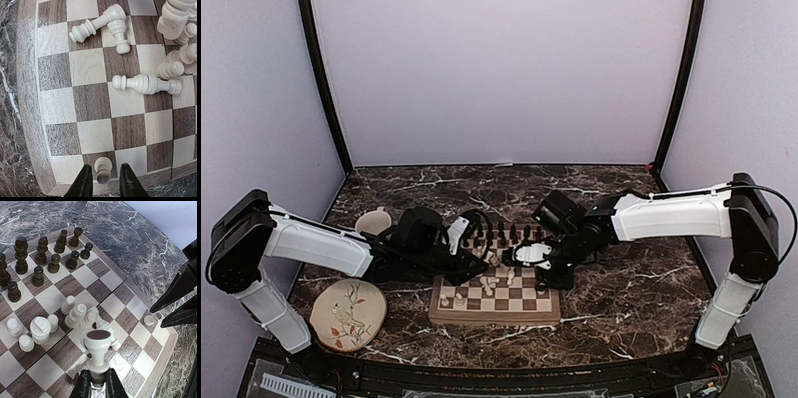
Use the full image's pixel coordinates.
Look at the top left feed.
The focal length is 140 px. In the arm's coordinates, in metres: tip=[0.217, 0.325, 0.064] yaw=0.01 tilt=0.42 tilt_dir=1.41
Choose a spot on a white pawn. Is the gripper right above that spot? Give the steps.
White pawn: at (102, 169)
Spot straight below the gripper: (105, 165)
Offset right in the image ≈ -0.002 m
Offset up in the image ≈ -0.004 m
Image right, in the arm's axes = (cos(yaw), sin(yaw)) = (cos(0.01), sin(0.01)) = (1.000, 0.010)
Image up, in the arm's axes = (-sin(yaw), cos(yaw)) = (-0.010, 1.000)
Move = offset right × image right + offset up × image up = -0.002 × (1.000, 0.010) + (-0.004) × (-0.010, 1.000) = (-0.002, -0.004) m
New position = tip + move = (0.217, 0.325) + (-0.002, -0.004) = (0.215, 0.321) m
Distance to move = √((-0.002)² + (-0.004)²) = 0.004 m
Lined up (within 0.02 m)? 0.004 < 0.02, so yes
